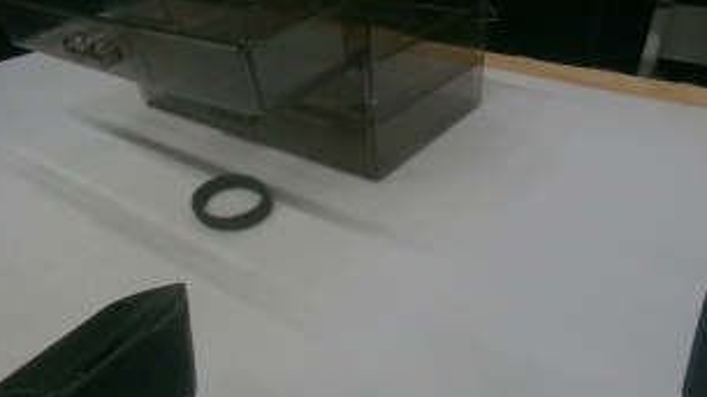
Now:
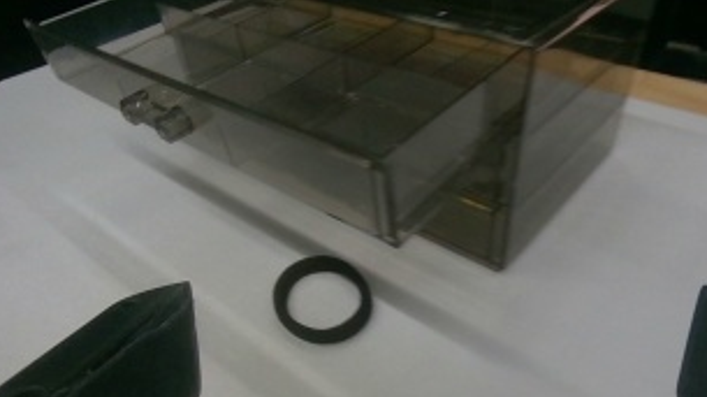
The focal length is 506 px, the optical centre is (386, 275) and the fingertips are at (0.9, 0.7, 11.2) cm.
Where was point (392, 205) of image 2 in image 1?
[256, 82]
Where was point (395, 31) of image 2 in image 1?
out of view
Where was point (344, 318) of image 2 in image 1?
[246, 209]
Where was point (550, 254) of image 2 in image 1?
[421, 170]
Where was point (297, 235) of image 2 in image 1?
[216, 166]
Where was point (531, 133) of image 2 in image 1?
[380, 59]
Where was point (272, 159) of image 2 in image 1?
[179, 71]
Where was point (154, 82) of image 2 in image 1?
[88, 21]
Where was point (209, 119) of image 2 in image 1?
[133, 48]
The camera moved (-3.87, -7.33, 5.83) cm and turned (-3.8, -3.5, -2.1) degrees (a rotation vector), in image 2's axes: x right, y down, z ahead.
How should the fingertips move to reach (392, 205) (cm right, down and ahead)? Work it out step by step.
Match in image 1: (256, 82)
Lens distortion: small
With the camera's turn undone = (256, 82) rotated by (3.8, 3.5, 2.1) degrees = (293, 41)
Shift in y = 41 - 205 = -164 px
Pixels from centre = 41 - 275 = -234 px
Depth = (focal length * move down - pixels from centre * move ahead) / shift = (506 * (-7.33) - (-234) * 5.83) / (-164) = (-3708.98 - (-1364.22)) / (-164) = -2344.76 / (-164) = 14.3 cm
Right of the camera = (x - centre x) * depth / focal length = (392 - 386) * 14.3 / 506 = 0.2 cm
Down from the camera = (y - centre y) * depth / focal length = (205 - 275) * 14.3 / 506 = -2.0 cm
From the fingertips = (right, down, depth) - fingertips = (0.2, -2.0, 14.3) - (0.9, 0.7, 11.2) = (-0.7, -2.7, 3.1) cm
Between the fingers? no
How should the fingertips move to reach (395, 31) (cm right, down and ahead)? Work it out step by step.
Match in image 1: out of view, so can't triangulate
Depth: about 21.3 cm
Right of the camera = (x - centre x) * depth / focal length = (395 - 386) * 21.3 / 506 = 0.4 cm
Down from the camera = (y - centre y) * depth / focal length = (31 - 275) * 21.3 / 506 = -10.3 cm
From the fingertips = (right, down, depth) - fingertips = (0.4, -10.3, 21.3) - (0.9, 0.7, 11.2) = (-0.5, -11.0, 10.1) cm
Between the fingers? no
